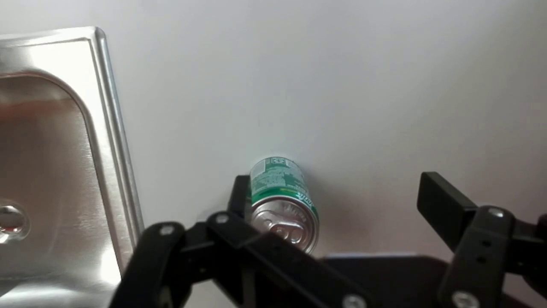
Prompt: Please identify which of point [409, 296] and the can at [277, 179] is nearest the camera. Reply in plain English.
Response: Point [409, 296], I think.

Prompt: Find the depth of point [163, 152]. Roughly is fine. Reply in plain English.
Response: Maybe 30 centimetres.

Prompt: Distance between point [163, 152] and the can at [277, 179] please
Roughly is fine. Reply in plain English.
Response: About 13 centimetres apart.

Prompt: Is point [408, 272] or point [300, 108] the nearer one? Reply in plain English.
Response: Point [408, 272], I think.

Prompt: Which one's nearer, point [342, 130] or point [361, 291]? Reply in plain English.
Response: Point [361, 291] sits closer.

